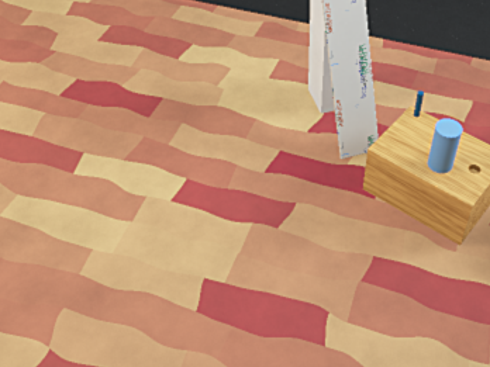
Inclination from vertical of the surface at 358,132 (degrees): 26
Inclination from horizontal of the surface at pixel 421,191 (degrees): 90
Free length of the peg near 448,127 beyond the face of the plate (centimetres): 6
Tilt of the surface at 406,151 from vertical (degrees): 90
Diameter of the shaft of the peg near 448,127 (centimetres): 3
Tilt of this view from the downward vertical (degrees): 41
